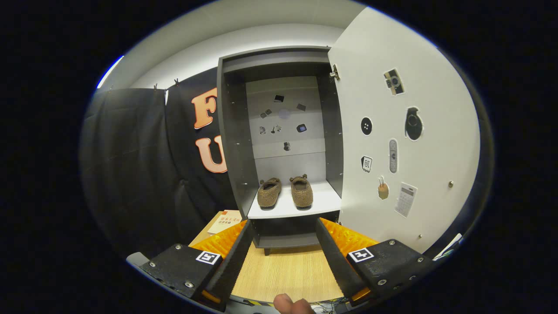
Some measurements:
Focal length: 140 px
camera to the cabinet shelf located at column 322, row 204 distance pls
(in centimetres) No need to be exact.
About 46 cm
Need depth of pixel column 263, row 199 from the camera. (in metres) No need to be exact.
About 0.47 m
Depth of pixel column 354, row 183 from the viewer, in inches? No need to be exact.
About 14 in
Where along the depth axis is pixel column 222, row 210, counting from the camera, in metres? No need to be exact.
About 0.97 m
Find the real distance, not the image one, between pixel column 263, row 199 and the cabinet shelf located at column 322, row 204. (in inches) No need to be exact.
About 8 in
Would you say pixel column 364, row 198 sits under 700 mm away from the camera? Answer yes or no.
Yes
